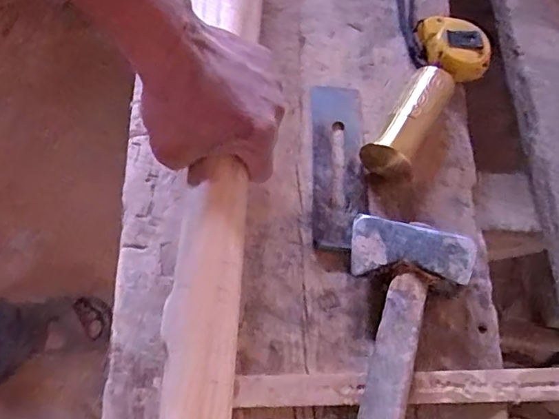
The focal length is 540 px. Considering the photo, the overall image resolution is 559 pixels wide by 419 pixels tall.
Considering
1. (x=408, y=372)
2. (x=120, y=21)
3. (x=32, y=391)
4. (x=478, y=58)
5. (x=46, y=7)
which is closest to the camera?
(x=120, y=21)

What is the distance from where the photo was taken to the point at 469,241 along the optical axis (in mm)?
403

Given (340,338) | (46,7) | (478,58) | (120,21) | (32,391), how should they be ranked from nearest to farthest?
(120,21), (340,338), (478,58), (32,391), (46,7)

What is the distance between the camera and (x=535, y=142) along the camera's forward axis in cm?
49.4

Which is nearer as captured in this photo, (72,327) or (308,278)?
(308,278)

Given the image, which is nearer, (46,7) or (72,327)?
(72,327)

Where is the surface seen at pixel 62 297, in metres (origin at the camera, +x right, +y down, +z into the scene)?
(-0.427, 0.173, 1.062)

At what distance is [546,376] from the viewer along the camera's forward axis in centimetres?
40.7

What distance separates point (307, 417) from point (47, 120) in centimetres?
118.7

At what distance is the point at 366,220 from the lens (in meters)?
0.428

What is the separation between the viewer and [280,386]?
1.281ft

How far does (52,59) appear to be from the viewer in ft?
4.508

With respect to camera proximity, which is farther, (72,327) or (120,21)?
(72,327)

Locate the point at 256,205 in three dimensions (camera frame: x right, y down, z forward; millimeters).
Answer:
(-19, -3, 445)

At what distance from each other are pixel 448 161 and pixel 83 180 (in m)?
1.022

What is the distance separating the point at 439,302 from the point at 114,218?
3.128 feet

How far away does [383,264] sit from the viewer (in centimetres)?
41.2

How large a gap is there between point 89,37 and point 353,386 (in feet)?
4.096

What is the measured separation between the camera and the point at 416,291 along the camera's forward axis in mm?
403

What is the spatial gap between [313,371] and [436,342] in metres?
0.096

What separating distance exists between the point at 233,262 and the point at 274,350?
8.8 cm

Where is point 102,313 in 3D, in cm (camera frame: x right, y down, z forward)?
(-35.0, 20.5, 106.9)

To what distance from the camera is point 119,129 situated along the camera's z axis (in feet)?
4.387
